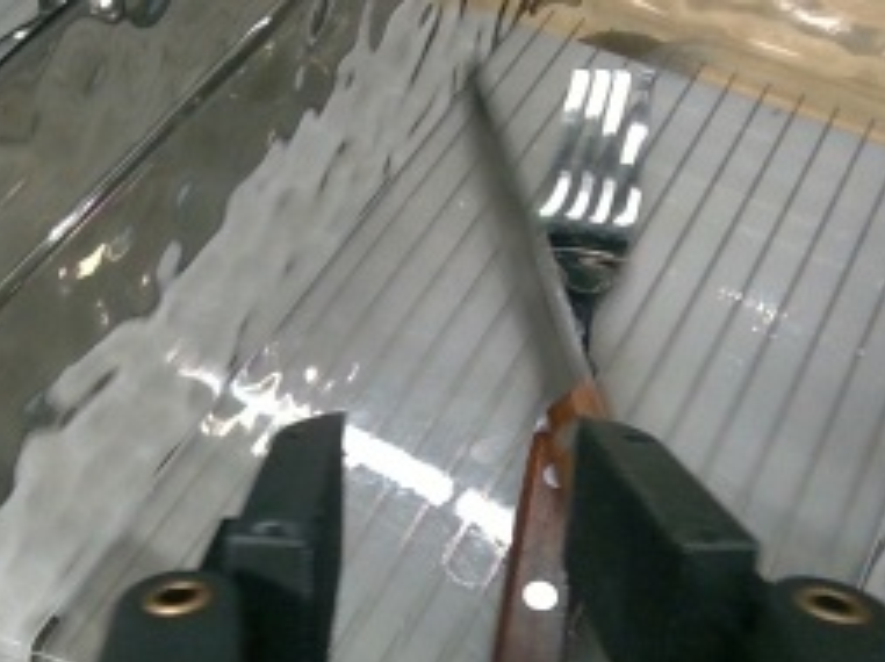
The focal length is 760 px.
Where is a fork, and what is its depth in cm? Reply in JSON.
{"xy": [590, 182], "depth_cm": 21.3}
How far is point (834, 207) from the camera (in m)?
0.205
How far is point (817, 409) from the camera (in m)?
0.180
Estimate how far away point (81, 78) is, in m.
0.155
